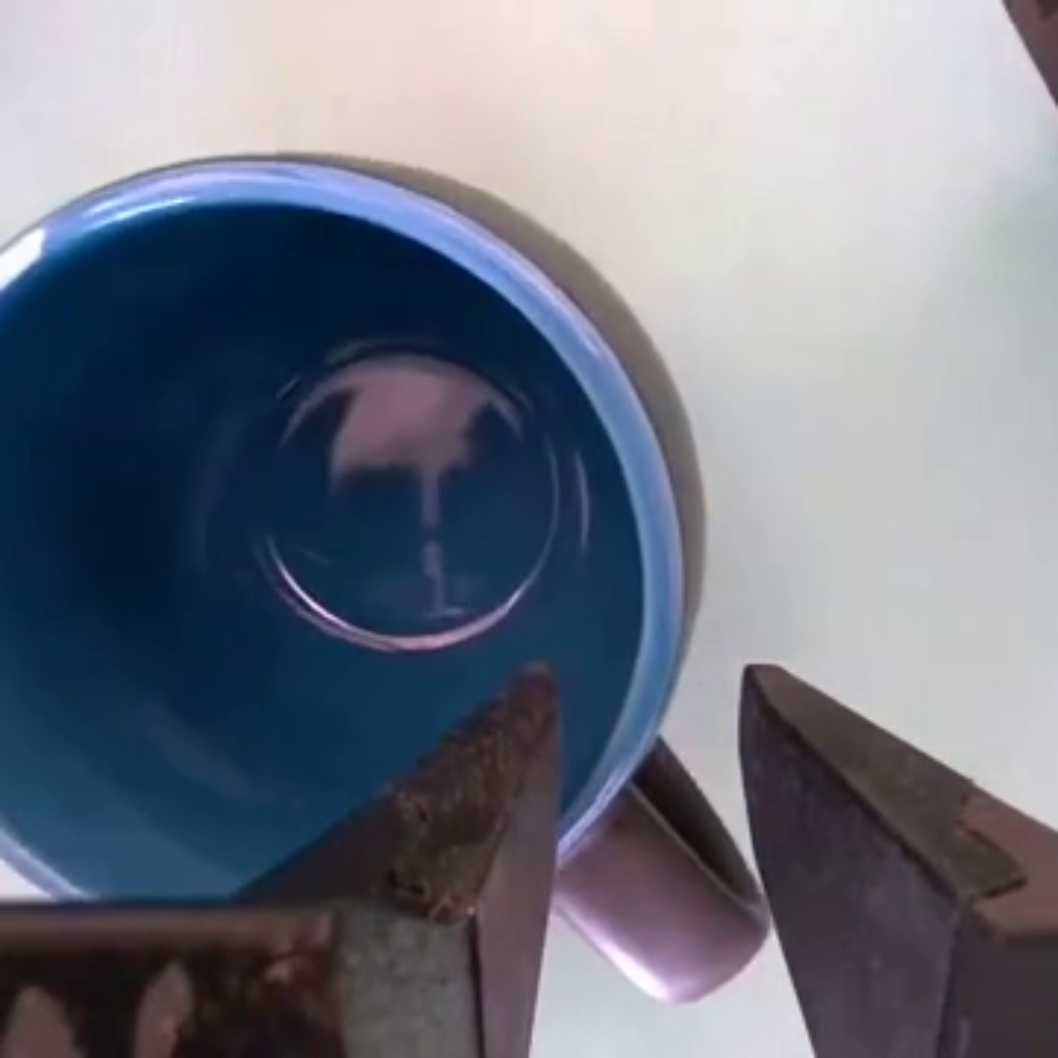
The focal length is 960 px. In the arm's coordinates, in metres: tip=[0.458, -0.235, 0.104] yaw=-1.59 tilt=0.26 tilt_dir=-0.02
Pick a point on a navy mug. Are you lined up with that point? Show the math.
Navy mug: at (268, 559)
Where the gripper would land: (654, 703)
Error right in the picture ≈ -0.060 m
Error up in the picture ≈ 0.012 m
Picture right, in the arm's axes = (cos(yaw), sin(yaw)) = (cos(-1.59), sin(-1.59)) = (-0.019, -1.000)
Picture up, in the arm's axes = (-sin(yaw), cos(yaw)) = (1.000, -0.019)
Move = error right × picture right + error up × picture up = -0.060 × (-0.019, -1.000) + 0.012 × (1.000, -0.019) = (0.013, 0.060) m
Target = tip + move = (0.458, -0.235) + (0.013, 0.060) = (0.471, -0.175) m
Length of the move = √(0.013² + 0.060²) = 0.061 m
Lined up (within 0.02 m)? 0.061 ≥ 0.02, so no
